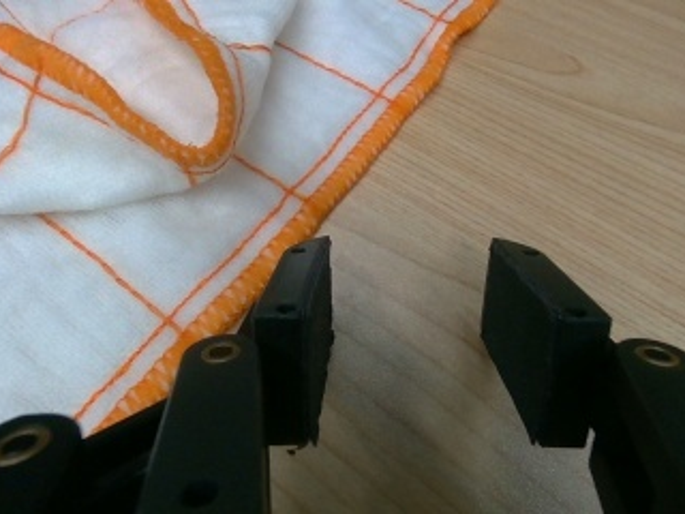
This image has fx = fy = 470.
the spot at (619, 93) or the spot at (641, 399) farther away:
spot at (619, 93)
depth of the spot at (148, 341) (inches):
4.3
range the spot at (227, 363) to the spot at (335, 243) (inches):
2.4
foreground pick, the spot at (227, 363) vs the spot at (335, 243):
spot at (227, 363)
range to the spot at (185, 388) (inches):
2.5
